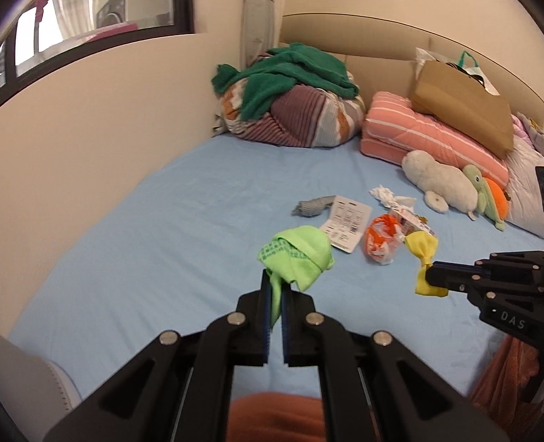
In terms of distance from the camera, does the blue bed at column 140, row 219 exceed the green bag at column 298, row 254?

yes

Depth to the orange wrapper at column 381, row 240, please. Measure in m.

0.371

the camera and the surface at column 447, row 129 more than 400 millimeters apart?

yes

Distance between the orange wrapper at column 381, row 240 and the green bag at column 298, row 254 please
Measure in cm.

32.6

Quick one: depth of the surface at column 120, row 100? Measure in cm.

46.5

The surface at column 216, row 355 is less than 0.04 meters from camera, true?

no

